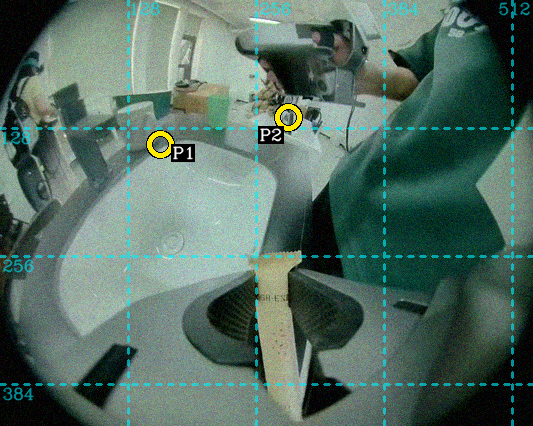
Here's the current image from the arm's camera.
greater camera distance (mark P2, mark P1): mark P2
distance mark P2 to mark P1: 171.8 centimetres
